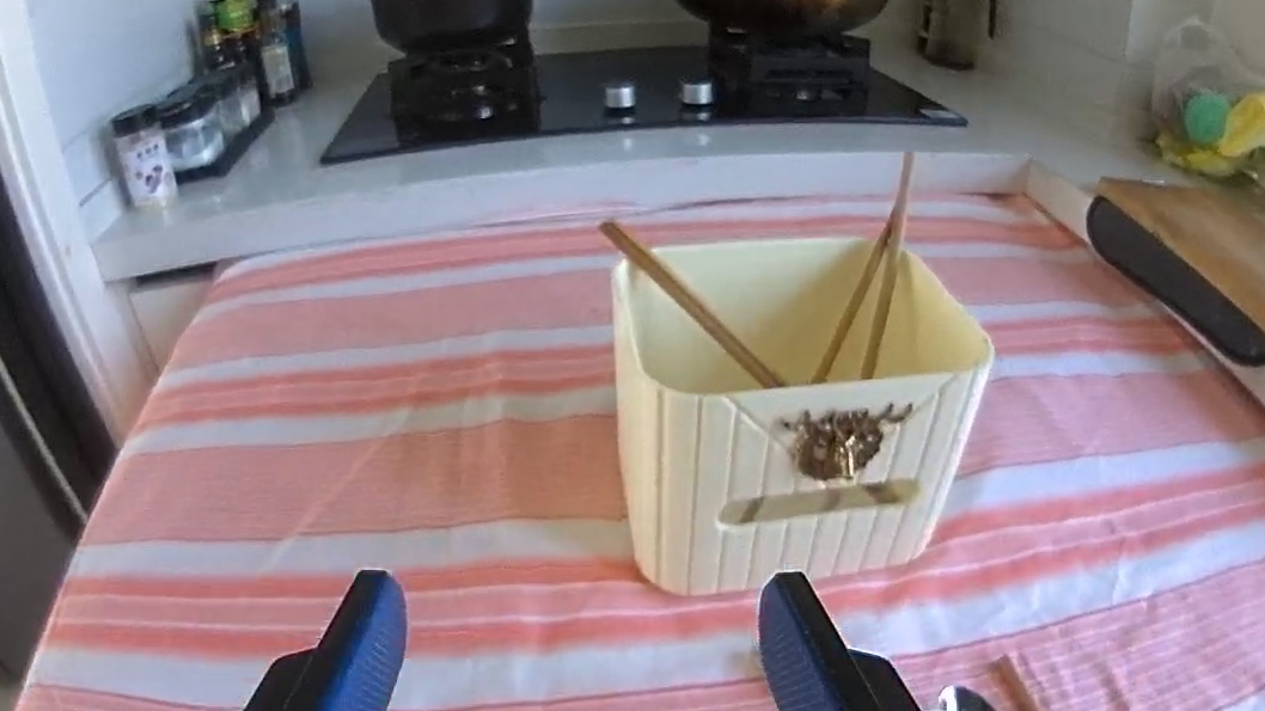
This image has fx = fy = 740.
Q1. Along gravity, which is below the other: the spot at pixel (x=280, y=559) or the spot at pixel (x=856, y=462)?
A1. The spot at pixel (x=280, y=559) is lower.

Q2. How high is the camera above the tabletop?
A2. The camera is at 292 millimeters.

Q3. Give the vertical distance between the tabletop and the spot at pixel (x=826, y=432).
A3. Its height is 99 millimeters.

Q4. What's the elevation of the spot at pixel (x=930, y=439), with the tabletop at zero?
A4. It's 87 millimeters up.

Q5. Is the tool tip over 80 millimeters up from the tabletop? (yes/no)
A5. yes

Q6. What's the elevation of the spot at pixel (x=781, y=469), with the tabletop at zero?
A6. Its height is 80 millimeters.

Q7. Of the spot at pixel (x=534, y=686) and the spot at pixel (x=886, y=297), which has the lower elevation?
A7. The spot at pixel (x=534, y=686) is lower.

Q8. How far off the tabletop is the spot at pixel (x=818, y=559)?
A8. Its height is 17 millimeters.

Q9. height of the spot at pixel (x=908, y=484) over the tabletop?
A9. It's 61 millimeters up.

